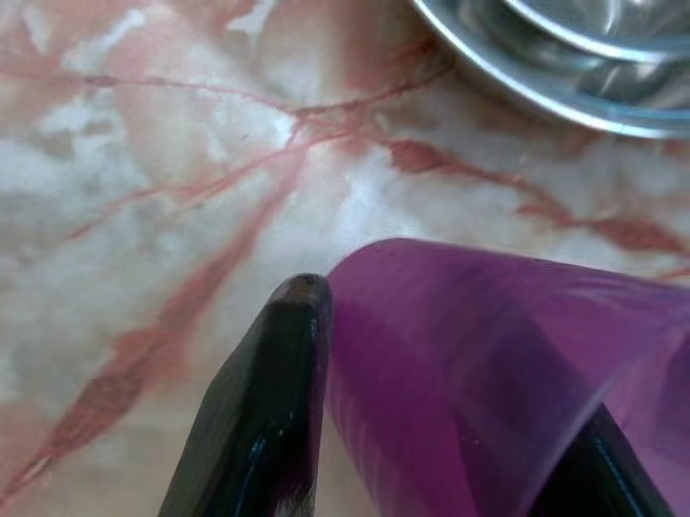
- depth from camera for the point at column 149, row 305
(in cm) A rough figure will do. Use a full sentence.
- From the viewpoint of this photo, the point at column 149, row 305 is 15 centimeters away.
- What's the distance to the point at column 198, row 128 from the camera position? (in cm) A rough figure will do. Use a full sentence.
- The distance between the lens and the point at column 198, row 128 is 17 centimeters.
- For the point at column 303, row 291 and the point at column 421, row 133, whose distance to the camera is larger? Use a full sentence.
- Between the point at column 303, row 291 and the point at column 421, row 133, the object deeper in the scene is the point at column 421, row 133.
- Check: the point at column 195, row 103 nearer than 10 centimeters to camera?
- nope
